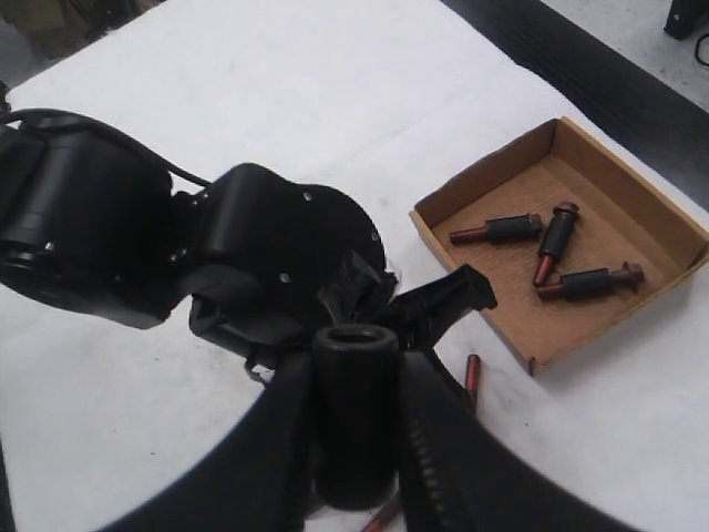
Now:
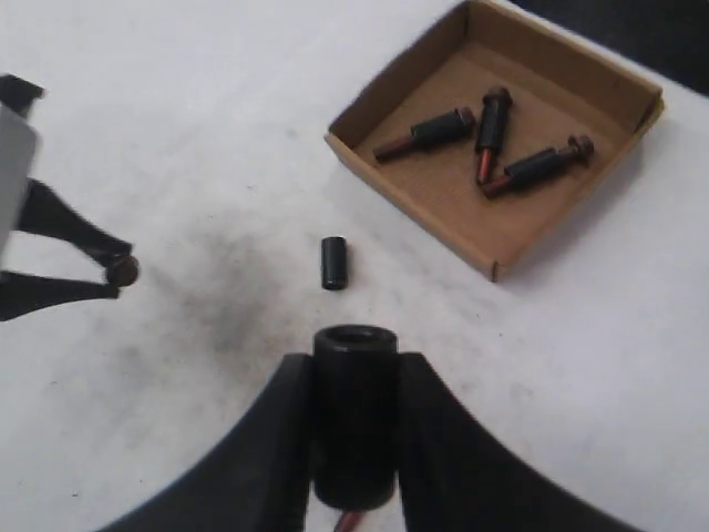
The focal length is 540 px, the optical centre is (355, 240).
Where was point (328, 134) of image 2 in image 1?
[413, 211]
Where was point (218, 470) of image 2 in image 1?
on the gripper
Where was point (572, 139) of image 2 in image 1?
[625, 264]
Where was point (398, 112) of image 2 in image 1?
[477, 204]
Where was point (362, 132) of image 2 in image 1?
[442, 215]
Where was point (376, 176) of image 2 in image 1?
[445, 256]
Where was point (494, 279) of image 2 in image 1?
[531, 373]
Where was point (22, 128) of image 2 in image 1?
moved
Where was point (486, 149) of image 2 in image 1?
[548, 255]
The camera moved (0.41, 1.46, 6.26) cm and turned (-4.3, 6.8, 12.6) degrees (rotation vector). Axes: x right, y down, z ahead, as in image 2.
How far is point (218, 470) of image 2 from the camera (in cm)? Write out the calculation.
Match in image 1: it moves with the camera, so can't triangulate
Depth ≈ 7.3 cm
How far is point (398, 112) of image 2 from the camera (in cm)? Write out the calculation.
Match in image 1: (477, 204)
Lens distortion: small
With the camera's turn undone = (477, 204) rotated by (4.3, -6.8, -12.6) degrees = (397, 146)
Shift in y = 146 − 112 = 34 px
Pixels from centre = 146 − 240 = -94 px
Depth = (focal length × move down − pixels from centre × move ahead) / shift = (540 × 1.46 − (-94) × 6.26) / 34 = (788.4 − (-588.44)) / 34 = 1376.84 / 34 = 40.5 cm
